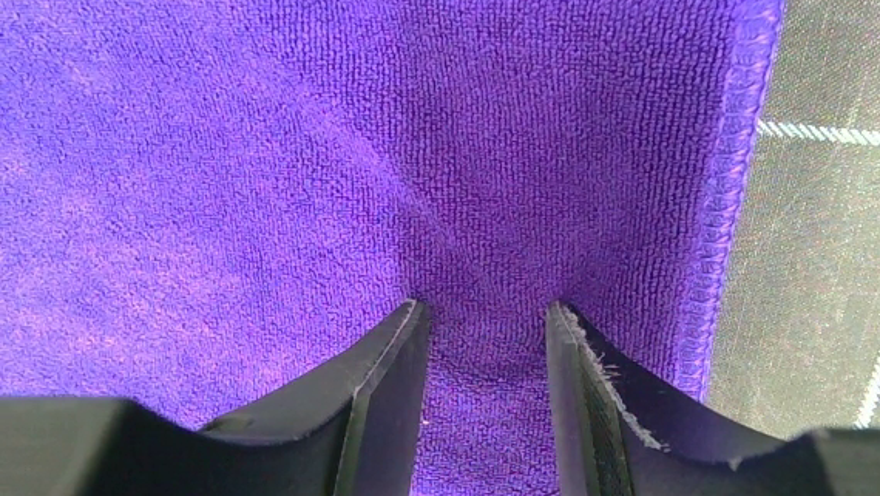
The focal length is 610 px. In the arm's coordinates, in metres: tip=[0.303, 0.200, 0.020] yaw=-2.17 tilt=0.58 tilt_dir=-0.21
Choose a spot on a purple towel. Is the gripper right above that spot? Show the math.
Purple towel: at (286, 121)
Where the gripper would land: (485, 321)
Gap right in the image ≈ -0.047 m
Gap up in the image ≈ 0.048 m
Image right, in the arm's axes = (cos(yaw), sin(yaw)) = (cos(-2.17), sin(-2.17)) = (-0.564, -0.826)
Image up, in the arm's axes = (-sin(yaw), cos(yaw)) = (0.826, -0.564)
Move = gap right × image right + gap up × image up = -0.047 × (-0.564, -0.826) + 0.048 × (0.826, -0.564) = (0.066, 0.012) m
Goal = tip + move = (0.303, 0.200) + (0.066, 0.012) = (0.369, 0.212) m
Length of the move = √(0.066² + 0.012²) = 0.067 m
Lined up (within 0.02 m)? 0.067 ≥ 0.02, so no
